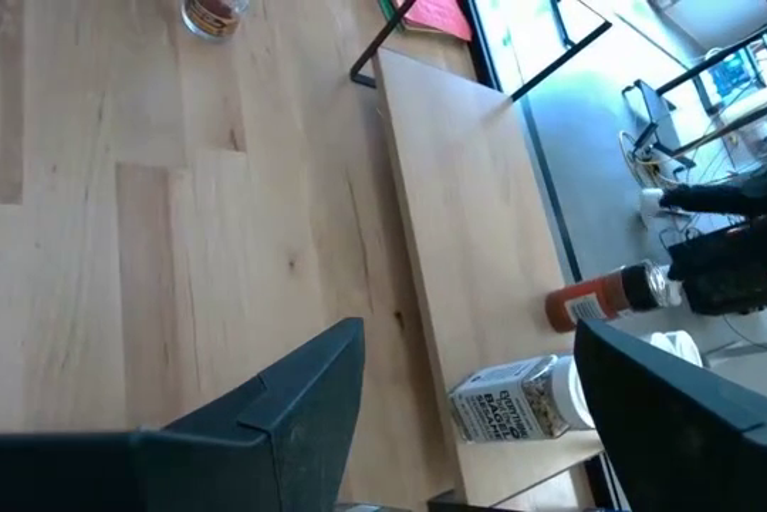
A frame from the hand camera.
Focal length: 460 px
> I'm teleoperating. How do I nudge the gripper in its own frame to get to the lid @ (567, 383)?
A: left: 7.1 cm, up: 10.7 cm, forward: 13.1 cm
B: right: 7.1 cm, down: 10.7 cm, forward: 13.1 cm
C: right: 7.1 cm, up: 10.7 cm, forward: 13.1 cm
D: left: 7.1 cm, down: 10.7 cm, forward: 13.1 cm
B
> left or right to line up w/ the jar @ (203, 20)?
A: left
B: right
A
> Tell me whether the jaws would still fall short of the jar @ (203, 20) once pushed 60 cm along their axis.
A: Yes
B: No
B
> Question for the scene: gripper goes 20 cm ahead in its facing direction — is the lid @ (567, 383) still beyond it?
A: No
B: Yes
A
